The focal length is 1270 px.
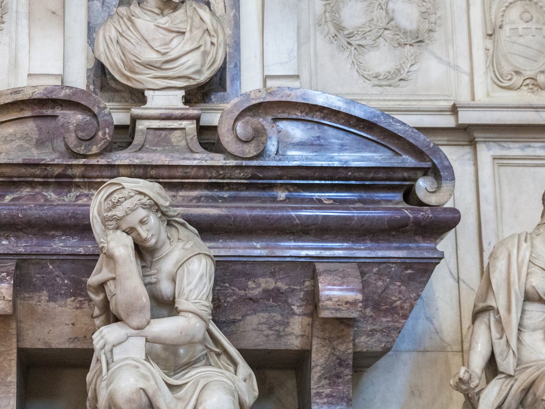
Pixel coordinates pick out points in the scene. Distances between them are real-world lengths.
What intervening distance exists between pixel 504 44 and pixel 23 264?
355cm

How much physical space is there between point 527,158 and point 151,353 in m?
3.21

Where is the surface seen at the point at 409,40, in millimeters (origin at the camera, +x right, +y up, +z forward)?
(872, 1044, 8250)

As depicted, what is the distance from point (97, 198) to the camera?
19.2ft

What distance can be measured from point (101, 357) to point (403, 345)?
2.56m

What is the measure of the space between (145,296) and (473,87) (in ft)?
10.8

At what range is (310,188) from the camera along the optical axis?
6.76 metres

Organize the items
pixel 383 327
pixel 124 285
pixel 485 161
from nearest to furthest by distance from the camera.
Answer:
pixel 124 285, pixel 383 327, pixel 485 161

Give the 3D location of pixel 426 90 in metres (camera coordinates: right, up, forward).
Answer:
(0.97, 0.72, 8.16)

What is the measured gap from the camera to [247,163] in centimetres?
664

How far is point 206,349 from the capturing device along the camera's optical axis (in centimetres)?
593

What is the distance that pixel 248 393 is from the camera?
584 cm

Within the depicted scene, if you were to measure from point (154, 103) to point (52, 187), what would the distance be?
3.20 ft

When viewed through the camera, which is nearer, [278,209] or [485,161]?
[278,209]

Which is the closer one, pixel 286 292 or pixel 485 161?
pixel 286 292

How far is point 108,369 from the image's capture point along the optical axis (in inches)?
221

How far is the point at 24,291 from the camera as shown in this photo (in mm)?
6431

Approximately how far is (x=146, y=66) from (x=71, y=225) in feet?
4.70

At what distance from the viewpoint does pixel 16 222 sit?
6353 mm

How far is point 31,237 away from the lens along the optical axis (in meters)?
6.42

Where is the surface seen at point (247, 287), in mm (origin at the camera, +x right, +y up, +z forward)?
(-128, -429, 6563)

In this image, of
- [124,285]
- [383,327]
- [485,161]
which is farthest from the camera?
[485,161]

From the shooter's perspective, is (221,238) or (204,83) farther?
(204,83)
